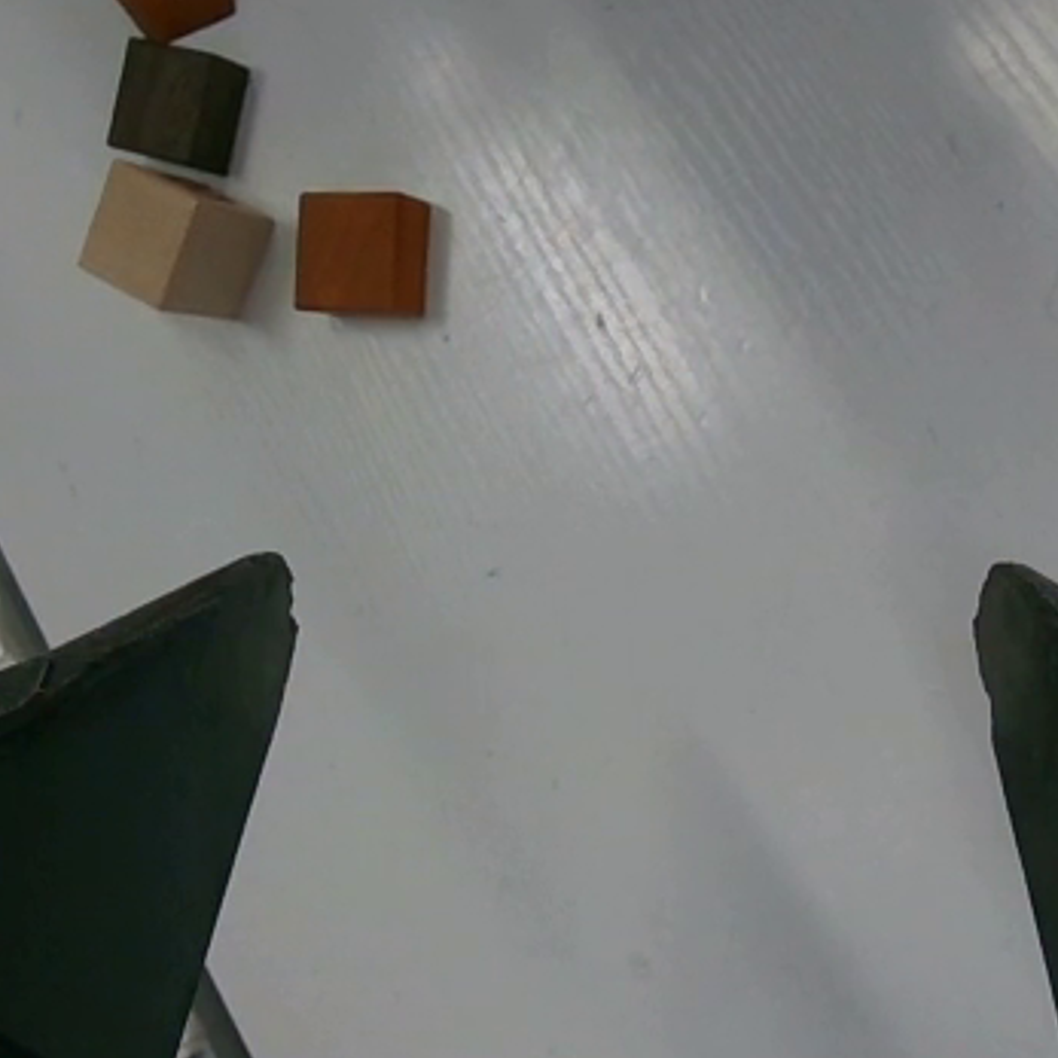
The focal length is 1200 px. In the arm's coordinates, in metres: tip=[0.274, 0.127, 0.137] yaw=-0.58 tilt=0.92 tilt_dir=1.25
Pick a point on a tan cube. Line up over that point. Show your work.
Tan cube: at (172, 239)
Spot straight below the gripper: (841, 524)
Gap right in the picture ≈ -0.160 m
Gap up in the picture ≈ 0.069 m
Picture right, in the arm's axes = (cos(yaw), sin(yaw)) = (cos(-0.58), sin(-0.58)) = (0.836, -0.548)
Picture up, in the arm's axes = (-sin(yaw), cos(yaw)) = (0.548, 0.836)
Move = gap right · picture right + gap up · picture up = -0.160 · (0.836, -0.548) + 0.069 · (0.548, 0.836) = (-0.096, 0.145) m
Goal = tip + move = (0.274, 0.127) + (-0.096, 0.145) = (0.178, 0.272) m
Length of the move = √((-0.096)² + 0.145²) = 0.174 m
Lined up before the move (within 0.02 m)? 0.174 ≥ 0.02, so no
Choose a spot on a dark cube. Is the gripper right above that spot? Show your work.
Dark cube: at (178, 108)
Spot straight below the gripper: (841, 524)
Gap right in the picture ≈ -0.172 m
Gap up in the picture ≈ 0.106 m
Picture right, in the arm's axes = (cos(yaw), sin(yaw)) = (cos(-0.58), sin(-0.58)) = (0.836, -0.548)
Picture up, in the arm's axes = (-sin(yaw), cos(yaw)) = (0.548, 0.836)
Move = gap right · picture right + gap up · picture up = -0.172 · (0.836, -0.548) + 0.106 · (0.548, 0.836) = (-0.086, 0.183) m
Goal = tip + move = (0.274, 0.127) + (-0.086, 0.183) = (0.188, 0.310) m
Length of the move = √((-0.086)² + 0.183²) = 0.202 m
Lined up (within 0.02 m)? 0.202 ≥ 0.02, so no
